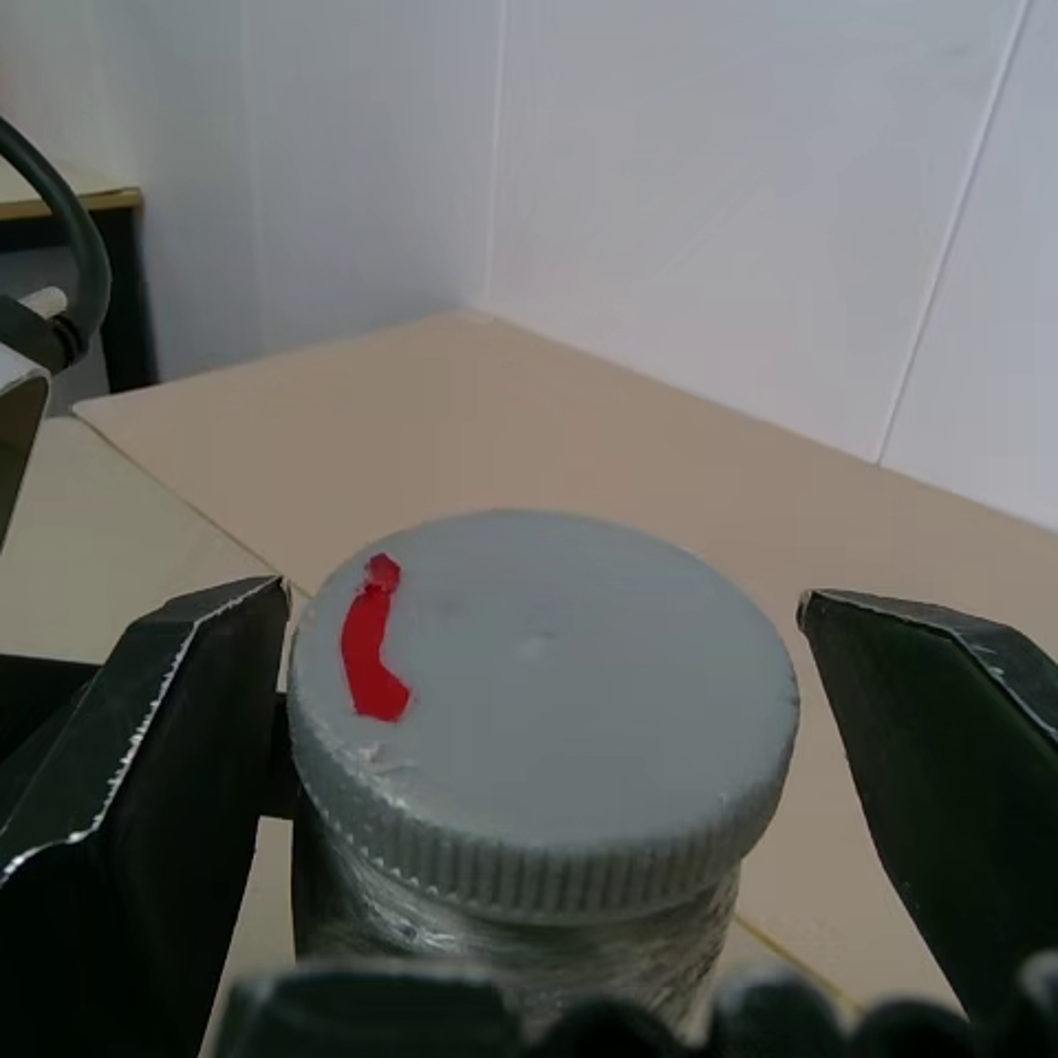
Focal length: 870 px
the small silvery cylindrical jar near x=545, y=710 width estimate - 4 cm.
